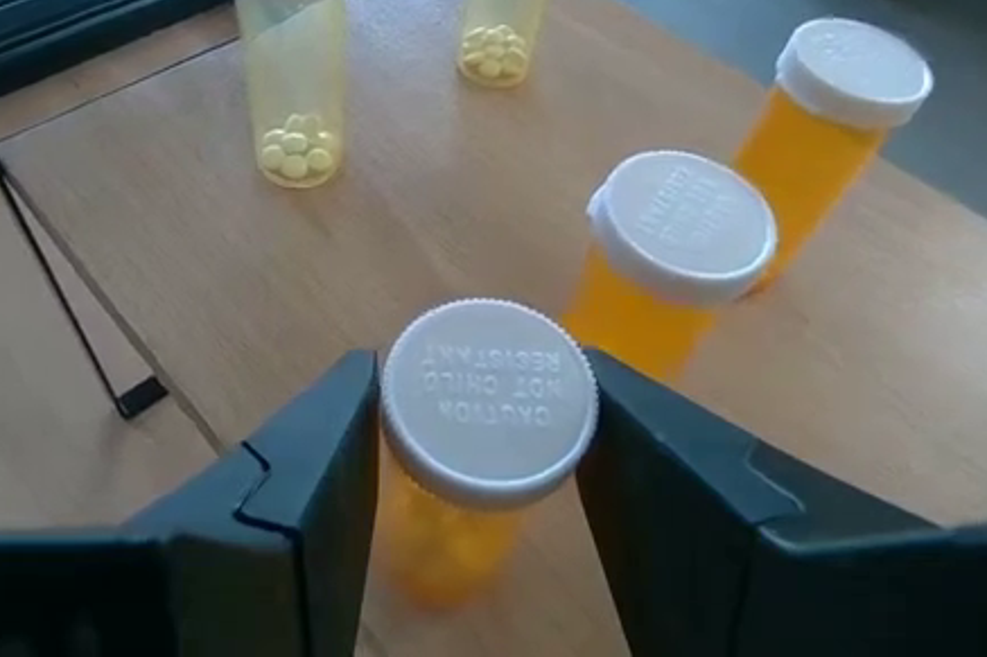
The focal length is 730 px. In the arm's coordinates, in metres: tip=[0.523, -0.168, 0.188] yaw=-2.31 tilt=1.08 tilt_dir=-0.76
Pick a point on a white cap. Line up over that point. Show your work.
White cap: at (486, 382)
Spot straight below the gripper: (484, 374)
Gap right in the image ≈ -0.002 m
Gap up in the image ≈ -0.011 m
Image right, in the arm's axes = (cos(yaw), sin(yaw)) = (cos(-2.31), sin(-2.31)) = (-0.674, -0.739)
Image up, in the arm's axes = (-sin(yaw), cos(yaw)) = (0.739, -0.674)
Move = gap right · image right + gap up · image up = -0.002 · (-0.674, -0.739) + (-0.011) · (0.739, -0.674) = (-0.007, 0.009) m
Target = tip + move = (0.523, -0.168) + (-0.007, 0.009) = (0.516, -0.159) m
Length of the move = √((-0.007)² + 0.009²) = 0.011 m
Lined up already (within 0.02 m)? 0.011 < 0.02, so yes
